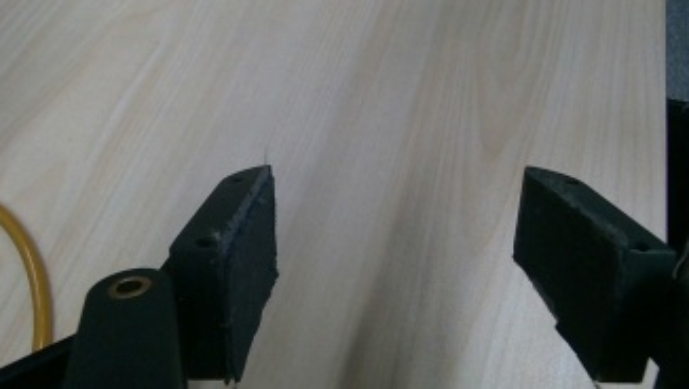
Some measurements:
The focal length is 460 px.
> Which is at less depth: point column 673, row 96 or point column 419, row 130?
point column 419, row 130
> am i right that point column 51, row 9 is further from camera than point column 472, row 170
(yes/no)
yes
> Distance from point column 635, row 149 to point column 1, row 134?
approximately 10.5 inches
